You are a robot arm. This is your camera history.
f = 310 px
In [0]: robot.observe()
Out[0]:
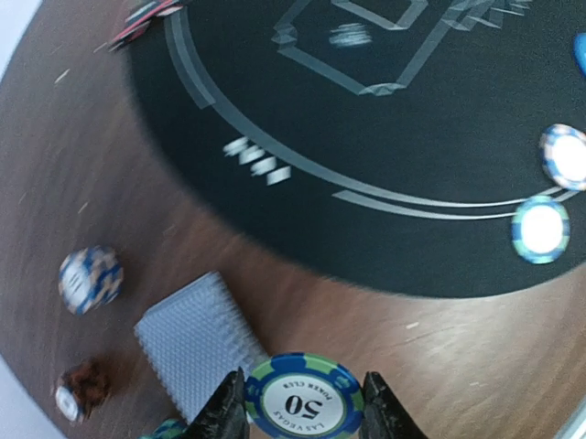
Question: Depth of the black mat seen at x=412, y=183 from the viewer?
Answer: 159 millimetres

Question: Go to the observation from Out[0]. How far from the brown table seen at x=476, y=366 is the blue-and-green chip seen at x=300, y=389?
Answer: 135 millimetres

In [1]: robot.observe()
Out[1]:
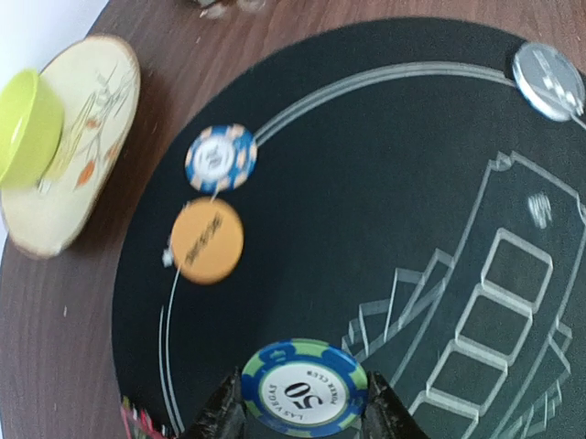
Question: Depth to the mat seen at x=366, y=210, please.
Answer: 171 millimetres

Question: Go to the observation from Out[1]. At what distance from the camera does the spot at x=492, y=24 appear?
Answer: 169 millimetres

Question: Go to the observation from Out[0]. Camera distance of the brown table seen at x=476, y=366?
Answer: 155 millimetres

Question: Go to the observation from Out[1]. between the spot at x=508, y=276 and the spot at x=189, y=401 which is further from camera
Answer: the spot at x=189, y=401

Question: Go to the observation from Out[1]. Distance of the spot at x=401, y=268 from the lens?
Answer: 164 millimetres

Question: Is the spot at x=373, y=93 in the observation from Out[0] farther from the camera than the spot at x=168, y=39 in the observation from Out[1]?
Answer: no

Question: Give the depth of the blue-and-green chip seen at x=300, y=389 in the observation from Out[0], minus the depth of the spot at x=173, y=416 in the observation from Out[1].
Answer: -94 millimetres

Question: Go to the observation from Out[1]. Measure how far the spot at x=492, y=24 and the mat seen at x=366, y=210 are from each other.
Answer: 183 millimetres

